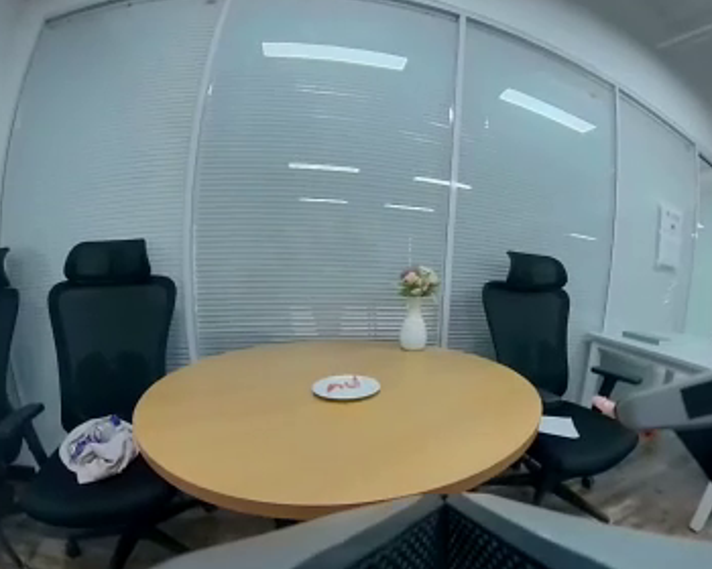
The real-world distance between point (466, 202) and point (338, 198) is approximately 0.559 m.
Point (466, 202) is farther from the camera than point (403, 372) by 0.511 m.
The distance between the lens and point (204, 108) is 1.229 m.
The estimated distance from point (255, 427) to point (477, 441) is 0.381 m.
